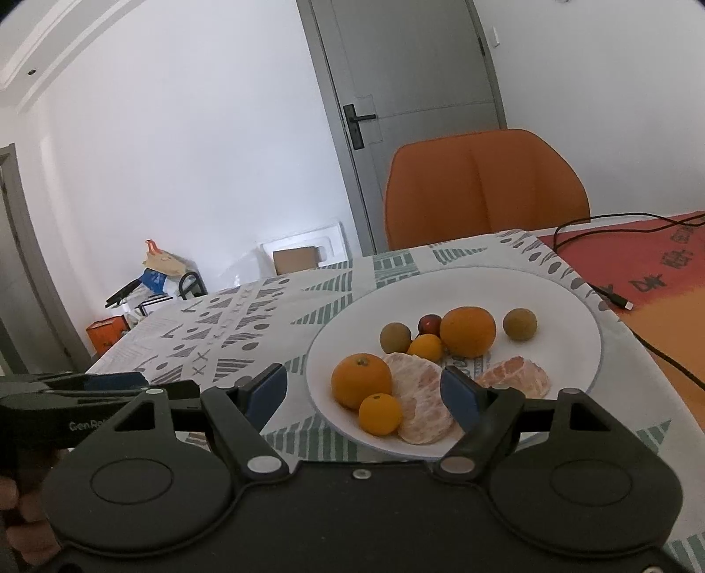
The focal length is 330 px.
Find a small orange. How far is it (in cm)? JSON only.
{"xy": [427, 347], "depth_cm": 23.7}
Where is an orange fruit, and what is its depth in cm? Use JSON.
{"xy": [361, 377], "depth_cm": 19.9}
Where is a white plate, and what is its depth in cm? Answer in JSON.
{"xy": [566, 345], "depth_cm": 19.6}
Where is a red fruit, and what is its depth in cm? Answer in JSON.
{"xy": [429, 325], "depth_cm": 25.6}
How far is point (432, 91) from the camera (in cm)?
140.5
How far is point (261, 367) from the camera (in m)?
0.30
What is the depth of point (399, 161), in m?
0.69
